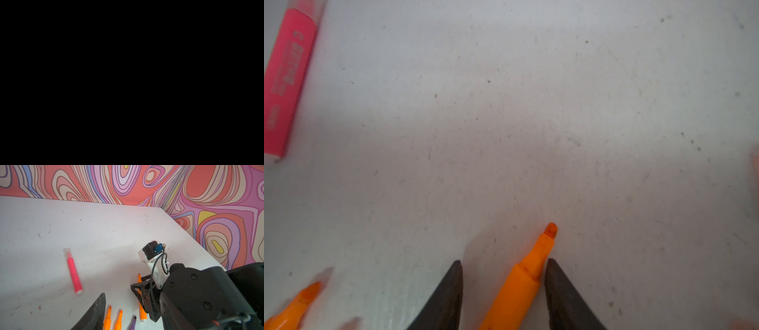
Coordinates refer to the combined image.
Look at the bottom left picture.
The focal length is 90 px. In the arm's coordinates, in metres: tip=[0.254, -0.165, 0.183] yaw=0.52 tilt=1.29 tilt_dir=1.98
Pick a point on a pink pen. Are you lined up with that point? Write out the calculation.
Pink pen: at (74, 270)
Going straight down, the gripper lands at: (106, 324)
Error right in the picture: about -0.105 m
Error up in the picture: about 0.102 m
Picture right, in the arm's axes = (cos(yaw), sin(yaw)) = (cos(0.52), sin(0.52)) = (0.868, 0.497)
Picture up, in the arm's axes = (-sin(yaw), cos(yaw)) = (-0.497, 0.868)
Move = error right * picture right + error up * picture up = -0.105 * (0.868, 0.497) + 0.102 * (-0.497, 0.868) = (-0.142, 0.036) m
New position = tip + move = (0.254, -0.165) + (-0.142, 0.036) = (0.112, -0.129) m
Distance to move = sqrt((-0.142)^2 + 0.036^2) = 0.146 m
Lined up (within 0.02 m)? 0.146 >= 0.02, so no
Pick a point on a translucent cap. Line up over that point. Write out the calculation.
Translucent cap: at (67, 252)
Going straight down, the gripper lands at: (106, 324)
Error right in the picture: about -0.145 m
Error up in the picture: about 0.155 m
Picture right, in the arm's axes = (cos(yaw), sin(yaw)) = (cos(0.52), sin(0.52)) = (0.868, 0.497)
Picture up, in the arm's axes = (-sin(yaw), cos(yaw)) = (-0.497, 0.868)
Move = error right * picture right + error up * picture up = -0.145 * (0.868, 0.497) + 0.155 * (-0.497, 0.868) = (-0.203, 0.062) m
New position = tip + move = (0.254, -0.165) + (-0.203, 0.062) = (0.051, -0.103) m
Distance to move = sqrt((-0.203)^2 + 0.062^2) = 0.212 m
Lined up to begin with (within 0.02 m)? 0.212 >= 0.02, so no
